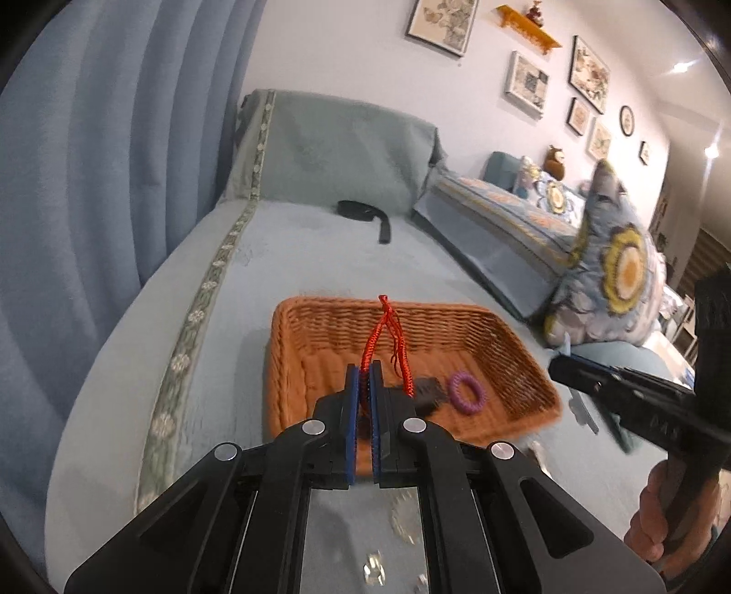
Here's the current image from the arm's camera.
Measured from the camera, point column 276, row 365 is 218mm away.
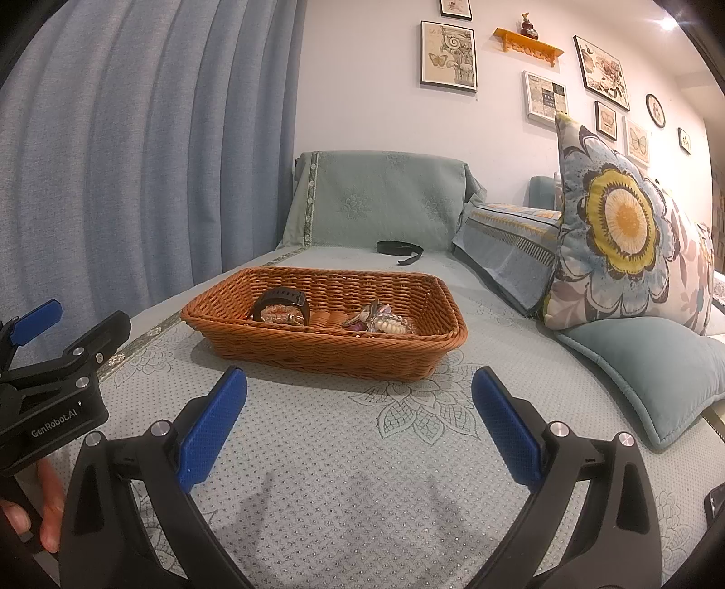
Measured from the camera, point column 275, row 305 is 268mm away.
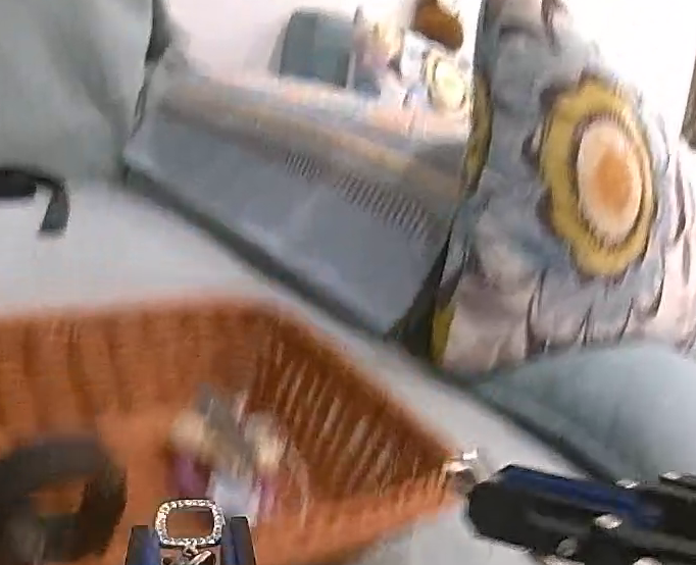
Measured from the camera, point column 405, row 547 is 307mm away.
